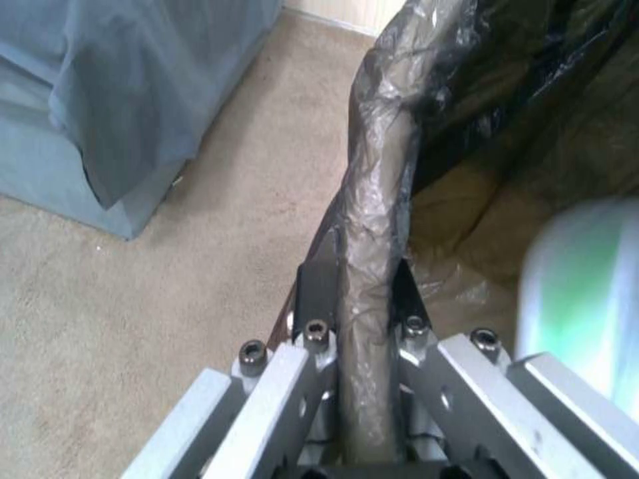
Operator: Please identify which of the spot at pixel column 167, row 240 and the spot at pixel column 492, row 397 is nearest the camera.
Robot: The spot at pixel column 492, row 397.
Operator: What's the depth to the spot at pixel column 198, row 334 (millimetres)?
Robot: 463 mm.
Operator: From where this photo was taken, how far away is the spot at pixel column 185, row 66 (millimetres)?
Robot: 431 mm.
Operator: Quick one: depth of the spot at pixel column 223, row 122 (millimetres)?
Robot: 721 mm.
